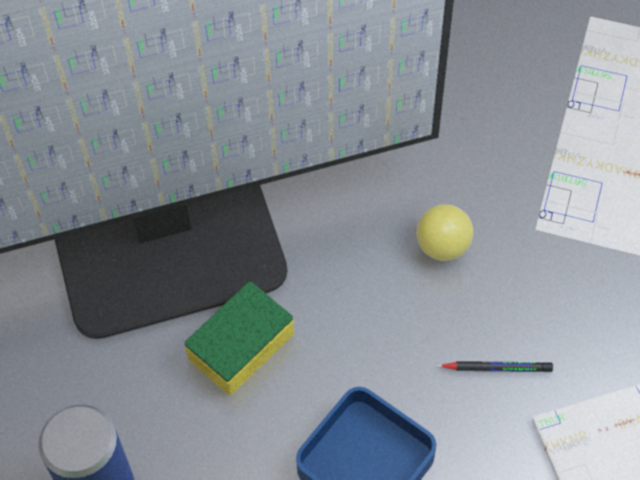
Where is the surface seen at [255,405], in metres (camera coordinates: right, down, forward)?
(-0.062, 0.159, 1.236)

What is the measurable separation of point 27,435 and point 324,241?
1.157ft

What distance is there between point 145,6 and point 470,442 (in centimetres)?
50.7

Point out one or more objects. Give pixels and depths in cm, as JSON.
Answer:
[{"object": "can", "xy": [83, 446], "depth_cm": 108.7}, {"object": "ball", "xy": [444, 232], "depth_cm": 127.1}]

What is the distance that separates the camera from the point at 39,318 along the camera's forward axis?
128.8 centimetres

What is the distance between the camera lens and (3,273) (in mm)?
1315

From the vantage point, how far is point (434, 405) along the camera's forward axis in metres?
1.233

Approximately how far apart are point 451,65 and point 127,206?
1.387 feet

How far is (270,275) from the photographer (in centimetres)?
129.8

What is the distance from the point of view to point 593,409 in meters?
1.219

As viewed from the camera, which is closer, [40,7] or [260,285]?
[40,7]

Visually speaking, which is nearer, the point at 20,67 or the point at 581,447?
the point at 20,67

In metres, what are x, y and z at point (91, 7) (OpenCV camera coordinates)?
(-0.177, -0.180, 0.998)

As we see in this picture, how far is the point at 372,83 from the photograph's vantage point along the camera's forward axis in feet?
3.910

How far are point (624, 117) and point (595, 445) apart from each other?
390 mm

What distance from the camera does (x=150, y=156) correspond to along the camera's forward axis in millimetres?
1183

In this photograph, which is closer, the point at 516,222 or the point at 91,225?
the point at 91,225

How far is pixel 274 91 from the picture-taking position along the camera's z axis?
1.157 metres
